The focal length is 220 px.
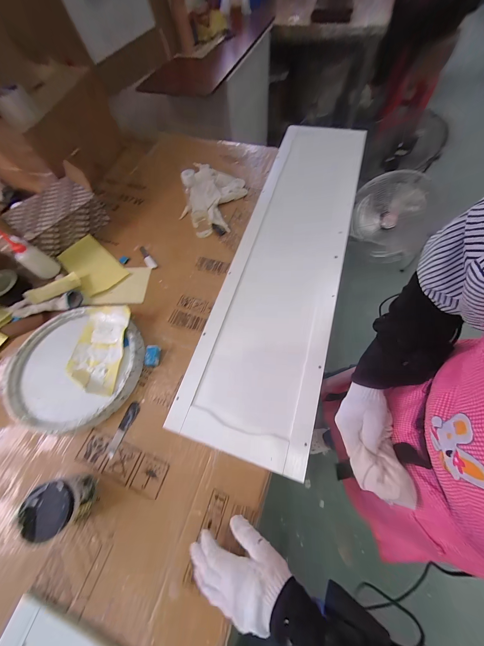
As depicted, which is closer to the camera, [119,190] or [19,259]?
[19,259]

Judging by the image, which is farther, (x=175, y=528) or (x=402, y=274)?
(x=402, y=274)

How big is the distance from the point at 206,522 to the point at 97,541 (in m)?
0.198

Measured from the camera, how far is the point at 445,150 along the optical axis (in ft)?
4.483

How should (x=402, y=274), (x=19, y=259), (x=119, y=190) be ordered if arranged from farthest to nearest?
(x=402, y=274), (x=119, y=190), (x=19, y=259)

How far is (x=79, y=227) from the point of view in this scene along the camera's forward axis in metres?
0.678

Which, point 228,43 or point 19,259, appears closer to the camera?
point 19,259

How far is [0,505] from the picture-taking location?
41.7cm

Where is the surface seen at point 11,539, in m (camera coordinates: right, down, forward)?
(-0.414, 0.387, 0.389)

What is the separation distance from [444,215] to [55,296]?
80.98 inches

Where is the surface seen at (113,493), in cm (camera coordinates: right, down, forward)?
(-25.0, 33.2, 42.2)

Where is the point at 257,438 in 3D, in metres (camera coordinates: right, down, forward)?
(0.032, 0.233, 0.440)

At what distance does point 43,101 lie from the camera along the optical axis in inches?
27.88

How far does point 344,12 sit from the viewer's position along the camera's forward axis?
1.370m

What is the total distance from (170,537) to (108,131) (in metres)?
1.260

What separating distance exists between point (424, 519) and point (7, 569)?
2.222ft

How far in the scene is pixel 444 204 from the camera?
136.3 centimetres

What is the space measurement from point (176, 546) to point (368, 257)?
4.947ft

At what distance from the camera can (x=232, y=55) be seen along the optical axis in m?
1.396

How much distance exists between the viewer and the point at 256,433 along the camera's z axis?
17.54 inches

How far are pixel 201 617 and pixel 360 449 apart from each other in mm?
370

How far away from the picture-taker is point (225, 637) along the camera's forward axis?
343mm

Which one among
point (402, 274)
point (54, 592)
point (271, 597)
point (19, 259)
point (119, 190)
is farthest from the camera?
point (402, 274)
